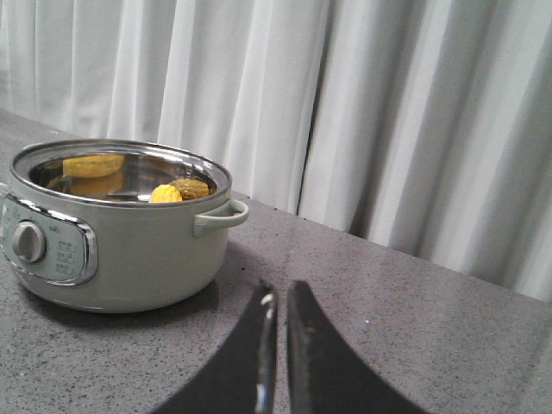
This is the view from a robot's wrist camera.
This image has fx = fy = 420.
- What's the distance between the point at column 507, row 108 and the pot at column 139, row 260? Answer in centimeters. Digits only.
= 56.8
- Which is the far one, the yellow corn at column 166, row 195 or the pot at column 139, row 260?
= yellow corn
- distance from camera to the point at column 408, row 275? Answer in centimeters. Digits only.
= 66.0
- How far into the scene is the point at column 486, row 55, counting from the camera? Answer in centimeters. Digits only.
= 66.0
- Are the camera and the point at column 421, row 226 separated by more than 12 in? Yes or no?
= yes
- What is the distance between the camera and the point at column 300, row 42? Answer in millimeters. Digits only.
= 746
